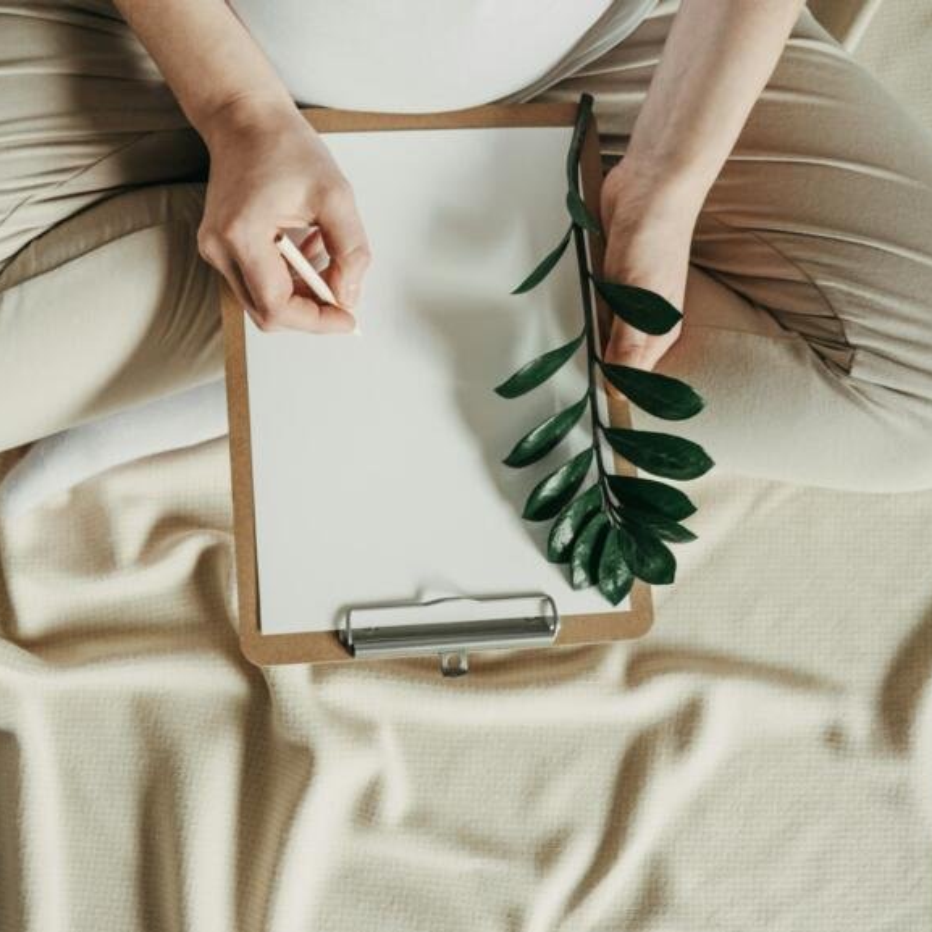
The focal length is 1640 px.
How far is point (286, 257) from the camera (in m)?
0.92
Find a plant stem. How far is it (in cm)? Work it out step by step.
Location: (591, 370)
Edges: (575, 223), (616, 528)
Size in pixels = sqrt((616 - 575)**2 + (528 - 223)**2) = 308 px
Physical size ~ 18.0 cm
Distance = focal length * physical size / size in pixels = 1640 * 18.0 / 308 = 95.8 cm
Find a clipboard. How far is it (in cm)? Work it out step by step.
Location: (453, 609)
Edges: (404, 654), (453, 113)
Size in pixels = sqrt((453 - 404)**2 + (654 - 113)**2) = 543 px
Physical size ~ 30.7 cm
Distance = focal length * physical size / size in pixels = 1640 * 30.7 / 543 = 92.7 cm
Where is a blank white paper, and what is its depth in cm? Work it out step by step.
Location: (419, 386)
Edges: (335, 624), (498, 128)
Size in pixels = sqrt((498 - 335)**2 + (624 - 128)**2) = 522 px
Physical size ~ 30.3 cm
Distance = focal length * physical size / size in pixels = 1640 * 30.3 / 522 = 95.2 cm
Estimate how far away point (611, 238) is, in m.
0.97
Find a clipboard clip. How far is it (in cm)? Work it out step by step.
Location: (449, 627)
Edges: (341, 635), (559, 619)
Size in pixels = sqrt((559 - 341)**2 + (635 - 619)**2) = 219 px
Physical size ~ 12.4 cm
Distance = focal length * physical size / size in pixels = 1640 * 12.4 / 219 = 92.9 cm
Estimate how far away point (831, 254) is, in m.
1.00
